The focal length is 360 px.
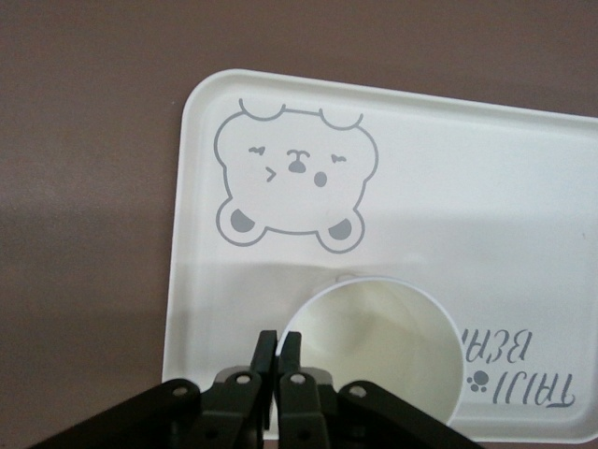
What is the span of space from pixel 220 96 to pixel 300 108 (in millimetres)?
50

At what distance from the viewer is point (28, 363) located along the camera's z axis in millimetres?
216

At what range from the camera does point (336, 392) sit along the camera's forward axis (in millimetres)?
118

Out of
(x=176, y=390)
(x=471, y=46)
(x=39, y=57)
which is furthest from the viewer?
(x=471, y=46)

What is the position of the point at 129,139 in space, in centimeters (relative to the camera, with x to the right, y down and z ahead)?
(-10.5, -5.4, 21.8)

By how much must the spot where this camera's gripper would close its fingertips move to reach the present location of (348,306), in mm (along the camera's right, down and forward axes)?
(39, -13, 65)

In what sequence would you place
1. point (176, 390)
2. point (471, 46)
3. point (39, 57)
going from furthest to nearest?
point (471, 46) → point (39, 57) → point (176, 390)

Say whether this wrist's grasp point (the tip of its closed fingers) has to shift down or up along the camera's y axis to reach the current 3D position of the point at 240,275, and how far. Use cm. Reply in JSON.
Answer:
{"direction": "up", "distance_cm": 3.3}

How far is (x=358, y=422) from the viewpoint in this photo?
0.341 ft

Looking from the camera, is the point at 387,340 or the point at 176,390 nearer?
the point at 176,390

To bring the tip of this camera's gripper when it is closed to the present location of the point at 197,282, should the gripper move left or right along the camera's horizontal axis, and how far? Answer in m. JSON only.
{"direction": "left", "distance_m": 0.054}

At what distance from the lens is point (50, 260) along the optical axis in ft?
0.706

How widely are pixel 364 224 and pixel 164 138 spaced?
0.446ft

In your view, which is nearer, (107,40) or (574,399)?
(107,40)

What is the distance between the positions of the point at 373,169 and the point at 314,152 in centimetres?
4.0

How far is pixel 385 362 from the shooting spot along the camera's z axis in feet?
0.707

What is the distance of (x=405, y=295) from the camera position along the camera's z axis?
0.203 metres

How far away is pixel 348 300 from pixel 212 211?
3.98 inches

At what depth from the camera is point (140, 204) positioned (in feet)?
0.723

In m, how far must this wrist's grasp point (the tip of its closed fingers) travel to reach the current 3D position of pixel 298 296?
0.070

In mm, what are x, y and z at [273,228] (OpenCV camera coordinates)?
(-18, 0, 228)

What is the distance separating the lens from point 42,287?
21.5 cm

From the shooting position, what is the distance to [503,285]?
9.79 inches

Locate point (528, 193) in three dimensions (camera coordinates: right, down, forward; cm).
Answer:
(15.7, -2.4, 24.9)

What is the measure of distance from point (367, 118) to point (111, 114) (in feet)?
0.518

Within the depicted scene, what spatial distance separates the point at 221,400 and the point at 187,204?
0.455ft
